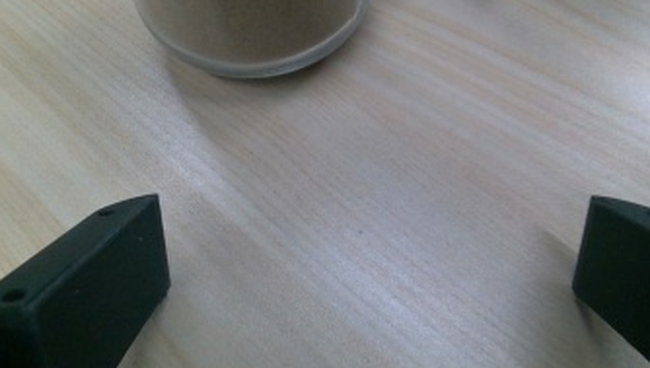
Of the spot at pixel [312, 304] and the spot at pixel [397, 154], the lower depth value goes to the spot at pixel [312, 304].
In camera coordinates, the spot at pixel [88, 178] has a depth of 5.9 inches.
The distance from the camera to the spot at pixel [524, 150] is 6.1 inches.
